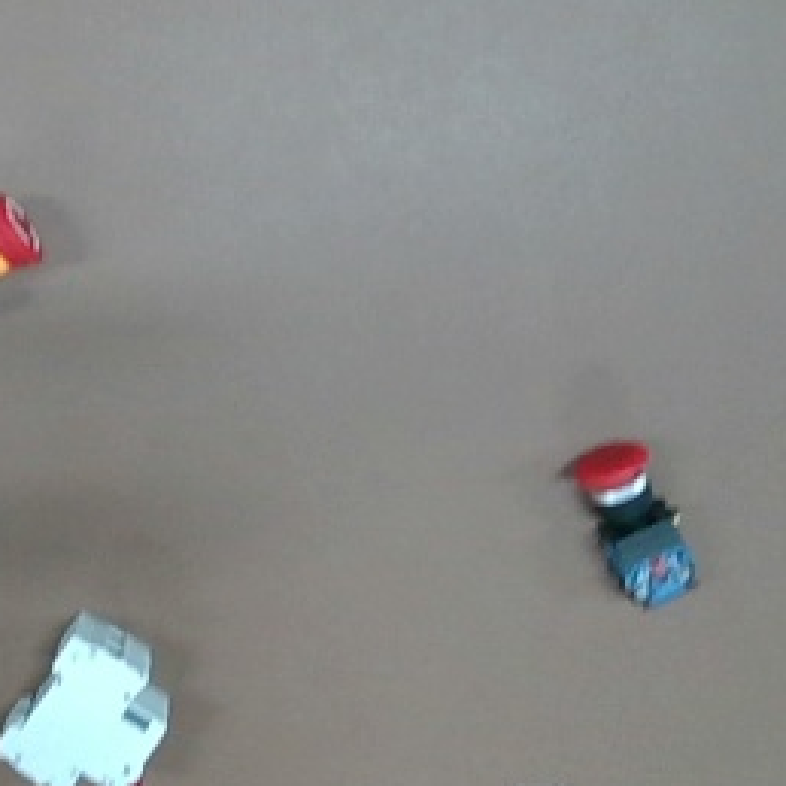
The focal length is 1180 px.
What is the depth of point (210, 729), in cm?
62.1
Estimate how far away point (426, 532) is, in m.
0.605
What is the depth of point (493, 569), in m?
0.608
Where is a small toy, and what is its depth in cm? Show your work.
Position in the image: (89, 723)
Edge pixels: (45, 683), (147, 754)
Size in pixels = √((147 − 45)² + (754 − 683)²) = 124 px
Physical size ≈ 6.2 cm
Depth = focal length × physical size / size in pixels = 1180 × 6.2 / 124 = 59.0 cm
